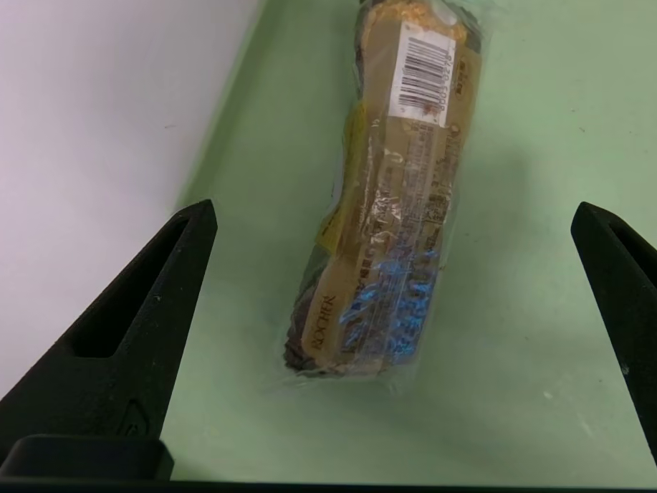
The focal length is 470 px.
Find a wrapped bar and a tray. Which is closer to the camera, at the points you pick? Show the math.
Wrapped bar: pixel (391, 193), depth: about 12.5 cm
Tray: pixel (549, 422), depth: about 16.0 cm
Compare the depths: 12.5 < 16.0
Answer: wrapped bar
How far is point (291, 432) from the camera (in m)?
0.168
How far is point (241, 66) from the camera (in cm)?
16.6
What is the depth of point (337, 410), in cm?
16.6
